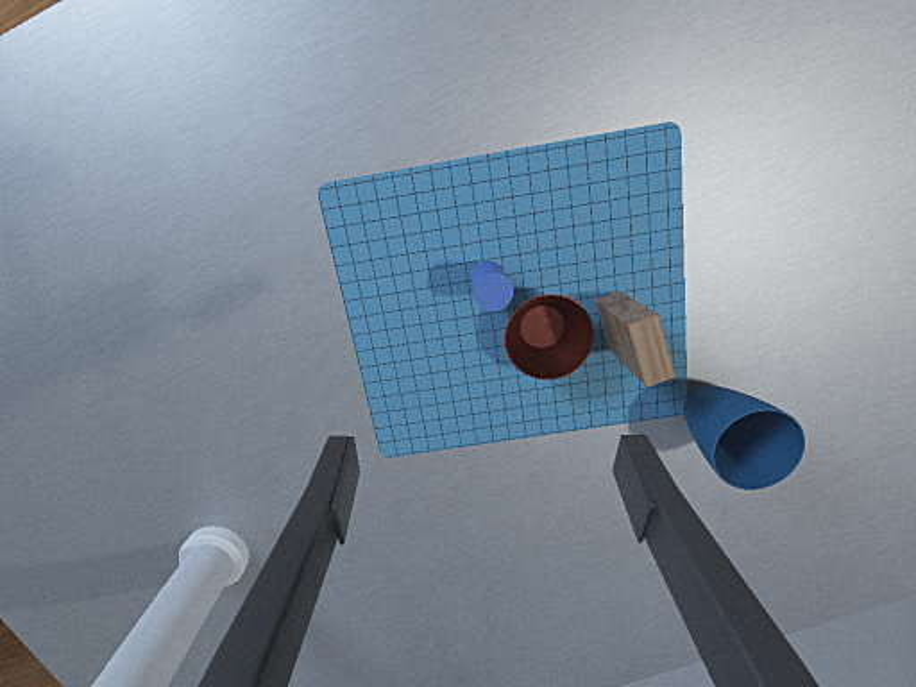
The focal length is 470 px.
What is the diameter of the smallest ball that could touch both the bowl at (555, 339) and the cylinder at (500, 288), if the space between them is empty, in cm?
~1.9cm
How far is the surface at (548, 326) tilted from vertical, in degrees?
~90°
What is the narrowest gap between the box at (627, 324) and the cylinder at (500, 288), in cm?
~11.0cm
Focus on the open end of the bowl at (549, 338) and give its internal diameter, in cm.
~9.6cm
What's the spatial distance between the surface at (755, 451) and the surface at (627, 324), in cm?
~25.7cm
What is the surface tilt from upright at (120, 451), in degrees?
~90°
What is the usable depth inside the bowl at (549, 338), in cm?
~4.7cm
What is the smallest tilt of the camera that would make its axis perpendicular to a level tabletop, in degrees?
~17°
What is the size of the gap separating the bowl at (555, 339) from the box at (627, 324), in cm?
~1.9cm
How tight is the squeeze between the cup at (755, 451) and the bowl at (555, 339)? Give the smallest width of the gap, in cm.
~14.8cm
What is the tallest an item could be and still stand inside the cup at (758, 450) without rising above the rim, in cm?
~10.6cm
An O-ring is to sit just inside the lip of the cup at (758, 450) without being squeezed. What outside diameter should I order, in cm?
~9.3cm
